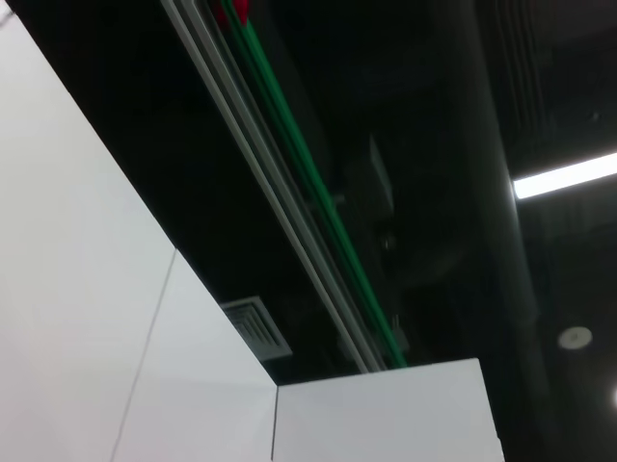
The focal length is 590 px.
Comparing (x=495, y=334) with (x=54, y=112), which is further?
(x=495, y=334)

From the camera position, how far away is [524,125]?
114.60 inches

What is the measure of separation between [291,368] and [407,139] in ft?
5.68

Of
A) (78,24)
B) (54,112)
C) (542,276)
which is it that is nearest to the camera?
(54,112)

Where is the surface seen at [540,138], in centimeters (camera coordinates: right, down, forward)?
(119.1, -48.1, 296.5)

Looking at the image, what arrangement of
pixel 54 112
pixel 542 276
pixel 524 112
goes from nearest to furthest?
pixel 54 112 < pixel 524 112 < pixel 542 276

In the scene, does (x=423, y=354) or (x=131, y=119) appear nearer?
(x=131, y=119)

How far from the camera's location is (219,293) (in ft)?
11.03

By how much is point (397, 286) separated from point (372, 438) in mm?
2659

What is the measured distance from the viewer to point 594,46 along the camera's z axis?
2651mm

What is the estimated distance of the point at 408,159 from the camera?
3024mm

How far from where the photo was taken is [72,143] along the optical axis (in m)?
0.76

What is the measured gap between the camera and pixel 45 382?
0.59m

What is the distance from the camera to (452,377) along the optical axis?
112.4cm

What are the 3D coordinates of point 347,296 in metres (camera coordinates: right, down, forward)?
(0.259, 0.361, 3.346)

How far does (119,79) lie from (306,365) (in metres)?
2.16

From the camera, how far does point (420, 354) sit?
13.580ft

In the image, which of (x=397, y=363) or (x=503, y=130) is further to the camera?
(x=397, y=363)

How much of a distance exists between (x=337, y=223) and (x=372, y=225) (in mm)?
277

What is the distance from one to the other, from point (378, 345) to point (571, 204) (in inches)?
54.28

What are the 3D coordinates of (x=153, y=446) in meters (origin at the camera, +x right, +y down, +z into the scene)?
(-0.183, 0.263, 0.732)

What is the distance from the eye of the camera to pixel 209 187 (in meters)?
2.88

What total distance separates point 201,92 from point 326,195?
0.84m
